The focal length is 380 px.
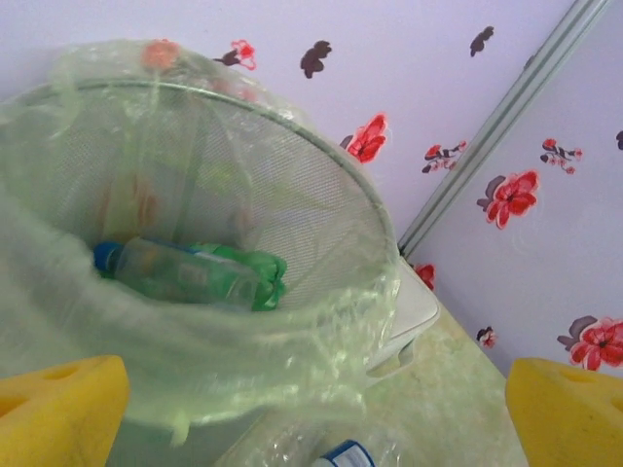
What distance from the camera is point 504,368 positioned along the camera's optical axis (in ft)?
2.377

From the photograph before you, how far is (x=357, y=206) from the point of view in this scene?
32.7cm

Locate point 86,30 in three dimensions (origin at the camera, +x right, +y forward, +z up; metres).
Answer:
(-0.175, 0.294, 0.157)

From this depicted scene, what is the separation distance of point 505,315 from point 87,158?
0.716 metres

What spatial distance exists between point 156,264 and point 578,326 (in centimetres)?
65.6

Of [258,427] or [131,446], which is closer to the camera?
[131,446]

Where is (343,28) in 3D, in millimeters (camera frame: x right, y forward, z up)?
(34, 408, 219)

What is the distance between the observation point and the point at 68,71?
0.859 ft

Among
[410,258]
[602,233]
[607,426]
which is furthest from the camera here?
[410,258]

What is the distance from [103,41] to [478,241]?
2.240 feet

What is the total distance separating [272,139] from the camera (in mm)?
369

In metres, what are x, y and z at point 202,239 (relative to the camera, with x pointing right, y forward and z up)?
(-0.125, 0.439, -0.008)

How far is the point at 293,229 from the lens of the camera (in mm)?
389

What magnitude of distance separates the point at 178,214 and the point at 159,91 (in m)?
0.141

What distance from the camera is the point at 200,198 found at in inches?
16.14

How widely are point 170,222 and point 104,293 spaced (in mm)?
287

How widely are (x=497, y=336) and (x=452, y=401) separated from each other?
0.738 ft

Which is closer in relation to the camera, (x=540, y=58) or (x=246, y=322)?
(x=246, y=322)

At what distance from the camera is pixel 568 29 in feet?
1.911

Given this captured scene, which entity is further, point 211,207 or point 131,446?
point 211,207

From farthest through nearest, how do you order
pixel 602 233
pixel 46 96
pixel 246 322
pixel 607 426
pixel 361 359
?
pixel 602 233, pixel 46 96, pixel 361 359, pixel 246 322, pixel 607 426

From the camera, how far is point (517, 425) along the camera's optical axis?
3.60 inches

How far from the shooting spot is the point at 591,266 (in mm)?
605
